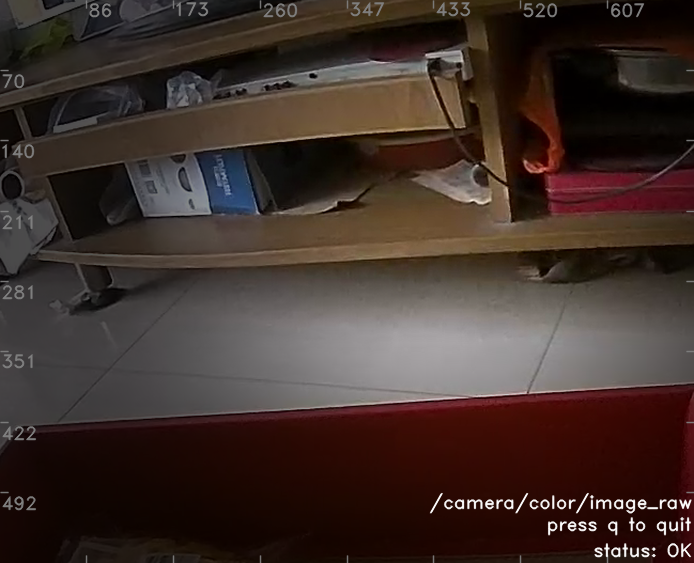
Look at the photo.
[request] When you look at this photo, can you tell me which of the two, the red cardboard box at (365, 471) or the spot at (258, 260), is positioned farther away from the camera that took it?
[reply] spot at (258, 260)
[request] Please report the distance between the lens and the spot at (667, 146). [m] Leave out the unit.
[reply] 0.789
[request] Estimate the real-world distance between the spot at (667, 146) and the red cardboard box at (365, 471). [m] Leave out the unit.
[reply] 0.634
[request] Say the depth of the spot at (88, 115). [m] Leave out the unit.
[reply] 1.086
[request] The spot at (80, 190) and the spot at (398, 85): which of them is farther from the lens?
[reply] spot at (80, 190)
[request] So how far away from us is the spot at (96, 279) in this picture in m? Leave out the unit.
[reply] 1.274
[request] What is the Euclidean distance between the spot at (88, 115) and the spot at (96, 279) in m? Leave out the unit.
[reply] 0.302
